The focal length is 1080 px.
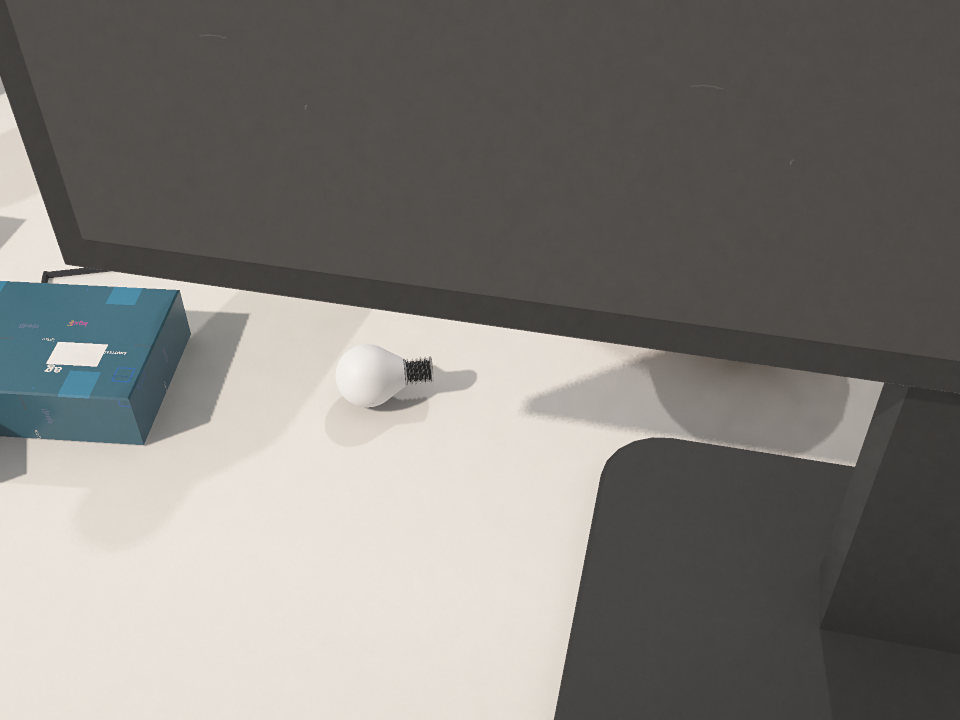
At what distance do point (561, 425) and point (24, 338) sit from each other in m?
0.228

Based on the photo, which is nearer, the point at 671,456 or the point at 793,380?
the point at 671,456

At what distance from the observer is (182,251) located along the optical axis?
0.986ft

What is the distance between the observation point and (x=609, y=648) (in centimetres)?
36.3

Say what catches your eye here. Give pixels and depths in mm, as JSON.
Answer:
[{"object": "bulb", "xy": [377, 374], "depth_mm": 443}]

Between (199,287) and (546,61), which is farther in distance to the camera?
(199,287)

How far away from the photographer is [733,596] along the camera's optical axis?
0.377m

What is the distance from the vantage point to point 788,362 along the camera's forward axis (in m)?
0.280

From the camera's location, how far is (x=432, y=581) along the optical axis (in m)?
0.395

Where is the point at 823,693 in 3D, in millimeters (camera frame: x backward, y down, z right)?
(-350, 108, 111)

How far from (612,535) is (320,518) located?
0.112 m

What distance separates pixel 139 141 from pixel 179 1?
0.145 ft

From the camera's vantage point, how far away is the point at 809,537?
0.396 metres

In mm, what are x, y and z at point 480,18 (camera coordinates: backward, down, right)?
(-234, -74, 0)

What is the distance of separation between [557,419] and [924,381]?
198mm

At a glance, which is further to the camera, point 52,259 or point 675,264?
point 52,259

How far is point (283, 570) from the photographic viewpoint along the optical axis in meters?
0.399

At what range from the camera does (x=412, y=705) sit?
1.179ft
